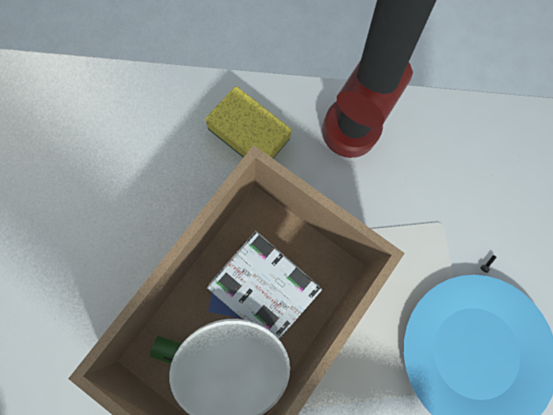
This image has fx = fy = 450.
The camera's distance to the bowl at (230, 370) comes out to 47 cm.
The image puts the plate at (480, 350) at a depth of 57 cm.
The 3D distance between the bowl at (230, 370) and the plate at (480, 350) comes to 32 cm.
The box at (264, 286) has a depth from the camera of 46 cm.
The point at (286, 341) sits 56 cm from the camera.
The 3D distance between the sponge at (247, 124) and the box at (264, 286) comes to 23 cm.
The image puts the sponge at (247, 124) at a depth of 59 cm.
